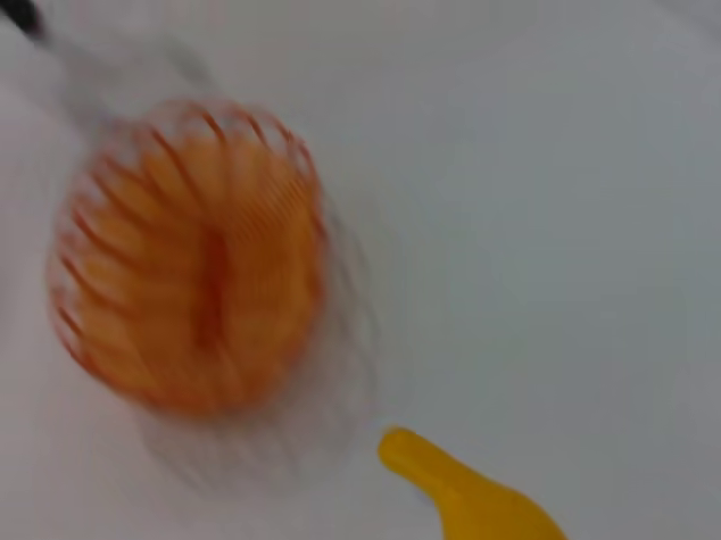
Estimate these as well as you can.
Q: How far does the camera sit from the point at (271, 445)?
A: 11.9 in
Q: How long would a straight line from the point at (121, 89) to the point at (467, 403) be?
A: 13.3 in
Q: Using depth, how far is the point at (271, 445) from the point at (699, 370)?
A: 7.7 in
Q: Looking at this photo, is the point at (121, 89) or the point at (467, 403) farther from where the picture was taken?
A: the point at (121, 89)
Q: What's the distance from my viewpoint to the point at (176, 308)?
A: 13.6 in
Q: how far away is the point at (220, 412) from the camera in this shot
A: 12.4 in
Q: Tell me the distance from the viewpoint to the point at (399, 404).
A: 12.3 in
